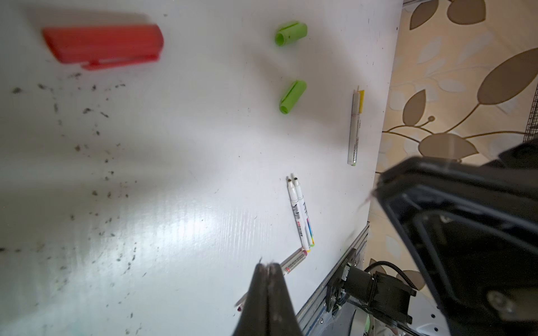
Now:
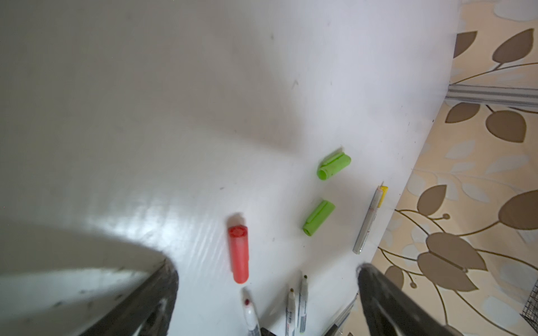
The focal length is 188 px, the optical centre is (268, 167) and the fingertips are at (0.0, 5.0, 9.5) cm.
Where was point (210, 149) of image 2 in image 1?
out of view
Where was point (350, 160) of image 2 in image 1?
[306, 30]
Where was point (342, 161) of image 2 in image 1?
[298, 28]
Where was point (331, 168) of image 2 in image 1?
[288, 31]
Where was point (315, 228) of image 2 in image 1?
[292, 105]
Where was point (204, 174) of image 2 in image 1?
out of view
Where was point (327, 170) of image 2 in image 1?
[284, 32]
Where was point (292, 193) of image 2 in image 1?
[254, 56]
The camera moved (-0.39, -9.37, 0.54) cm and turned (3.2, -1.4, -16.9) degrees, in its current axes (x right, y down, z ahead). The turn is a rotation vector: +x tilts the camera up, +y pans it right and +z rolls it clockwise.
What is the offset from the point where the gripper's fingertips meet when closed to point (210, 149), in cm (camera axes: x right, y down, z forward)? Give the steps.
Match in image 1: out of view, so can't triangulate
Depth by eye ~ 8.7 cm
Right of the camera = (x - centre x) * depth / focal length = (210 - 268) * 8.7 / 188 = -2.7 cm
Down from the camera = (y - centre y) * depth / focal length = (149 - 167) * 8.7 / 188 = -0.8 cm
From the fingertips = (right, down, depth) - fingertips = (-2.7, -0.8, 8.7) - (0.0, 5.0, 9.5) = (-2.7, -5.8, -0.8) cm
Would closing now pinch that exact spot? no
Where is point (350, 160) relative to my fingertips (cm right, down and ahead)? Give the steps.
Match in image 1: (306, 30)
Lens distortion: small
Corrected for the turn = (306, 30) rotated by (-3.2, 1.4, 16.9) degrees = (345, 61)
Shift in y = 61 - 160 = -99 px
Pixels from centre = 61 - 167 = -106 px
Depth = (focal length * move down - pixels from centre * move ahead) / shift = (188 * (-9.37) - (-106) * 0.54) / (-99) = (-1761.56 - (-57.24)) / (-99) = -1704.32 / (-99) = 17.2 cm
Right of the camera = (x - centre x) * depth / focal length = (350 - 268) * 17.2 / 188 = 7.5 cm
Down from the camera = (y - centre y) * depth / focal length = (160 - 167) * 17.2 / 188 = -0.6 cm
From the fingertips = (right, down, depth) - fingertips = (7.5, -0.6, 17.2) - (0.0, 5.0, 9.5) = (7.5, -5.6, 7.7) cm
Would closing now pinch that exact spot? no
